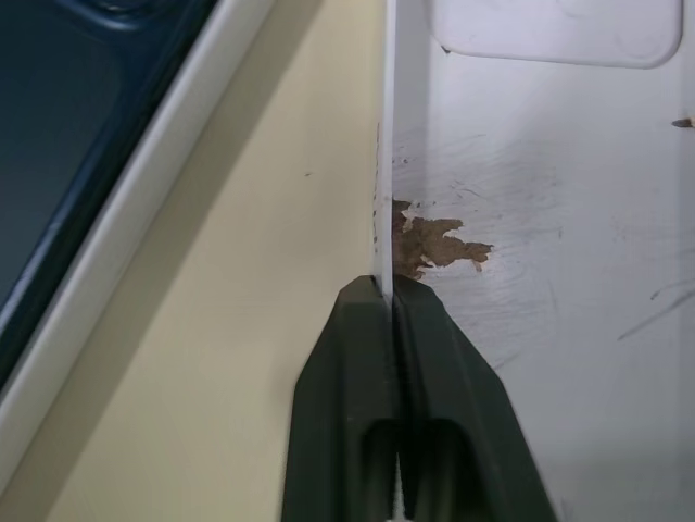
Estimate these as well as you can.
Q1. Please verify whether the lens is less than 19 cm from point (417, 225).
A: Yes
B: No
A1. A: Yes

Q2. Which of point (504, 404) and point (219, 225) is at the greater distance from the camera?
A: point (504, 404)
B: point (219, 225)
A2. B: point (219, 225)

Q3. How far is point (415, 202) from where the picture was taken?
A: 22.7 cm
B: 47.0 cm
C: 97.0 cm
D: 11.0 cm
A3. D: 11.0 cm

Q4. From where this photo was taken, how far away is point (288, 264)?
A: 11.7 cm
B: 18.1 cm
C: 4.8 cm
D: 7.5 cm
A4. A: 11.7 cm

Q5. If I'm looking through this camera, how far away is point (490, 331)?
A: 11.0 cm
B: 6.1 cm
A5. A: 11.0 cm

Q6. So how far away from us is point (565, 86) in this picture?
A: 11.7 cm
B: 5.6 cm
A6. A: 11.7 cm

